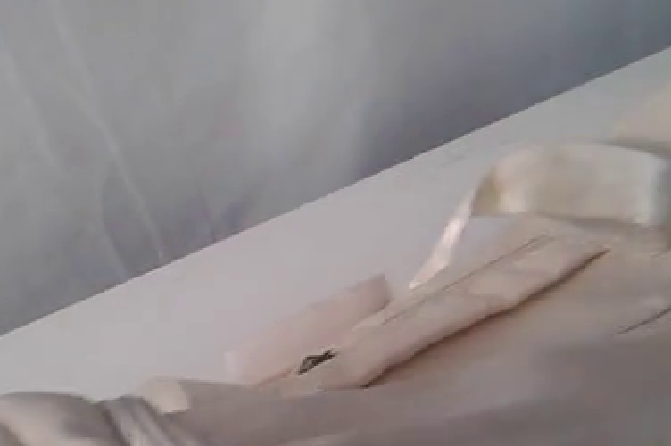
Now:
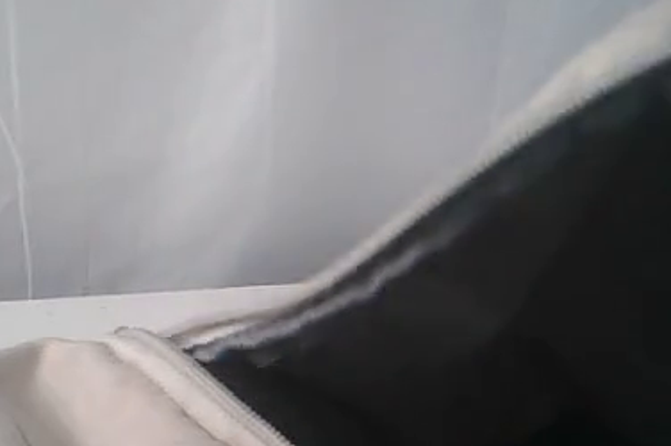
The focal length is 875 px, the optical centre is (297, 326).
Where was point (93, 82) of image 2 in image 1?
[147, 20]
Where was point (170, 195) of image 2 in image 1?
[265, 109]
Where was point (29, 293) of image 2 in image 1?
[160, 255]
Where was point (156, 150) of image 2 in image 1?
[235, 67]
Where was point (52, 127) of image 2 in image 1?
[122, 82]
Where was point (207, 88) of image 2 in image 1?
out of view
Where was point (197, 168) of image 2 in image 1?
[284, 71]
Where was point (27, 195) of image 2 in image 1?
[123, 159]
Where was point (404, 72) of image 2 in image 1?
out of view
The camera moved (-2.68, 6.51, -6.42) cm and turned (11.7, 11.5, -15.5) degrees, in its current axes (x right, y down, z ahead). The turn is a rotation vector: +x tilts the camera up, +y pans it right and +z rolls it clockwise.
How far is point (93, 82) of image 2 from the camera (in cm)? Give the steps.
In image 1: (147, 20)
Lens distortion: small
Without the rotation = (147, 20) rotated by (-11.7, -11.5, 15.5) degrees = (37, 147)
Disparity in y = 147 - 82 = 65 px
Pixels from centre = 147 - 326 = -179 px
Depth = (focal length * move down - pixels from centre * move ahead) / disparity = (875 * 6.51 - (-179) * (-6.42)) / 65 = (5696.25 - 1149.18) / 65 = 4547.07 / 65 = 70.0 cm
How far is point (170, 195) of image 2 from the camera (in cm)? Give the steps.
In image 1: (265, 109)
Lens distortion: small
Without the rotation = (265, 109) rotated by (-11.7, -11.5, 15.5) degrees = (126, 263)
Disparity in y = 263 - 195 = 68 px
Pixels from centre = 263 - 326 = -63 px
Depth = (focal length * move down - pixels from centre * move ahead) / disparity = (875 * 6.51 - (-63) * (-6.42)) / 68 = (5696.25 - 404.46) / 68 = 5291.79 / 68 = 77.8 cm
